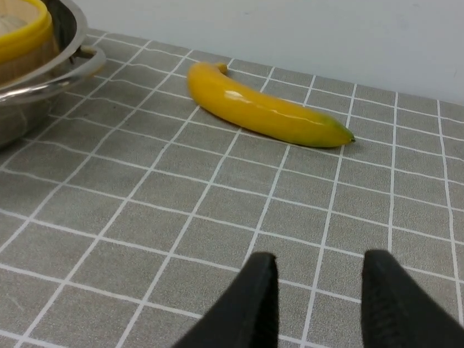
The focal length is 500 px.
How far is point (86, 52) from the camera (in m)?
0.40
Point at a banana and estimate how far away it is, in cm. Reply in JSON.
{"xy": [265, 114], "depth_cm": 46.1}
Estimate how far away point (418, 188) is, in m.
0.44
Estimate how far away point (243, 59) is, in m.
0.62
